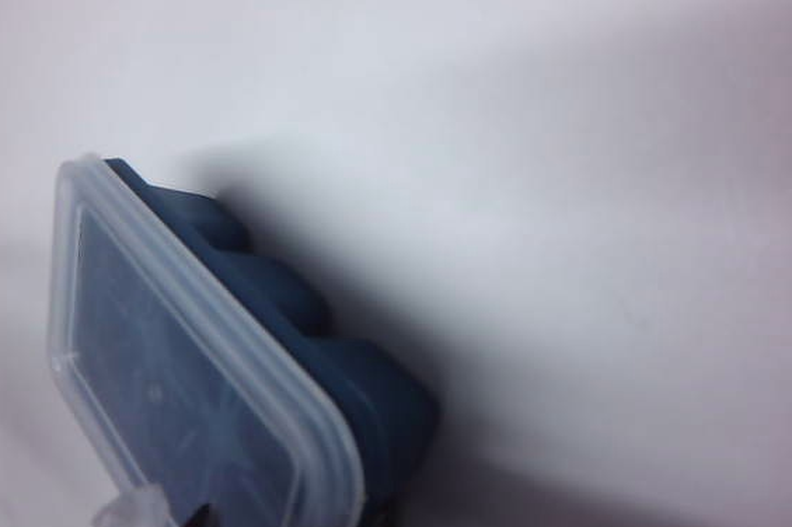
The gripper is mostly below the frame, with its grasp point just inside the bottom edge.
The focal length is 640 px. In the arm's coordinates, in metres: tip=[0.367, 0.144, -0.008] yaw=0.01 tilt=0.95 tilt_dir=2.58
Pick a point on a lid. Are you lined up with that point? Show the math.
Lid: pixel (192, 404)
Spot straight below the gripper: (328, 500)
Offset right in the picture ≈ -0.039 m
Offset up in the picture ≈ 0.006 m
Picture right, in the arm's axes = (cos(yaw), sin(yaw)) = (cos(0.01), sin(0.01)) = (1.000, 0.010)
Picture up, in the arm's axes = (-sin(yaw), cos(yaw)) = (-0.010, 1.000)
Move = offset right × picture right + offset up × picture up = -0.039 × (1.000, 0.010) + 0.006 × (-0.010, 1.000) = (-0.039, 0.006) m
Target = tip + move = (0.367, 0.144) + (-0.039, 0.006) = (0.328, 0.150) m
Length of the move = √((-0.039)² + 0.006²) = 0.039 m
Lined up (within 0.02 m)? 0.039 ≥ 0.02, so no
